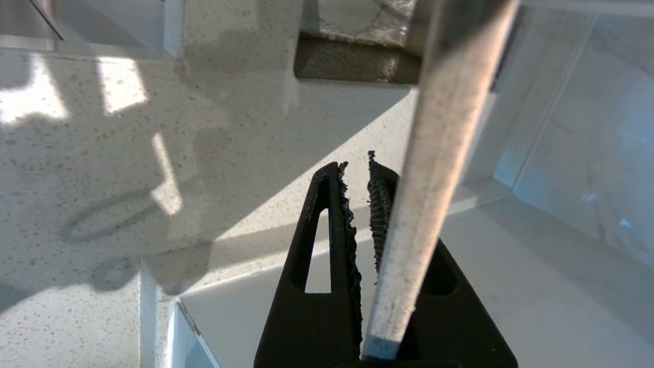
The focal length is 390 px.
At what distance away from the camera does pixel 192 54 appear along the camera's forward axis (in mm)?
285

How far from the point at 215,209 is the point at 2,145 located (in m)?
0.168

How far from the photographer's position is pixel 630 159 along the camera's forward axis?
1.936 feet

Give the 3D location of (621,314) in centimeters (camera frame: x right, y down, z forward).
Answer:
(35.4, 15.7, 46.4)

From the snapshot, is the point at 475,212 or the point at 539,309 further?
the point at 475,212

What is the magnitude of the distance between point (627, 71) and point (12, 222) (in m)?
0.758

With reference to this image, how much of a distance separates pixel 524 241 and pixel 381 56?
1.233ft

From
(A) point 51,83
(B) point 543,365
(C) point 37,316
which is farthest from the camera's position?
(B) point 543,365

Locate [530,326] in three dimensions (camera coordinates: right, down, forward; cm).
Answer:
(21.6, 15.1, 41.0)

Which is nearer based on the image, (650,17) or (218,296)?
(218,296)

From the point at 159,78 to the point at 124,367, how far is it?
292 millimetres

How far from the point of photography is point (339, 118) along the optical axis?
0.409m

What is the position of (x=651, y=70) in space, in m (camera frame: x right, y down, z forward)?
(0.462, -0.162, 0.555)

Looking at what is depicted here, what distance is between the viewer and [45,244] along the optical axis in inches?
10.89

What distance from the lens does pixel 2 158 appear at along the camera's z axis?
23.6 centimetres

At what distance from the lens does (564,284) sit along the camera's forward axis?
49.7cm

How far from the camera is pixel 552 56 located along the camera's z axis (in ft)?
2.085

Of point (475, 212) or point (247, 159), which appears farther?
point (475, 212)

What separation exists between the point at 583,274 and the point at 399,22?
0.491 metres

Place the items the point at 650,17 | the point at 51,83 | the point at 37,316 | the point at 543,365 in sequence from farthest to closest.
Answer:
the point at 650,17 > the point at 543,365 > the point at 37,316 > the point at 51,83

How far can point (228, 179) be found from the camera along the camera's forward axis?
0.356 meters

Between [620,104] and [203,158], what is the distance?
0.617 meters

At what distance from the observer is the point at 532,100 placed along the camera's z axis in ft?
2.200
